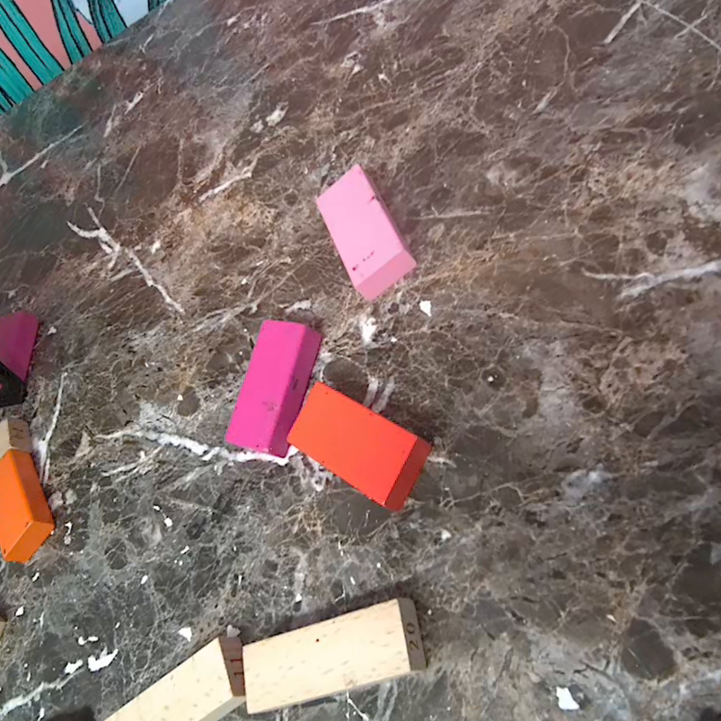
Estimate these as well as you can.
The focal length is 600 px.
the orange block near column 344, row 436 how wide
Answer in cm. 2.9 centimeters
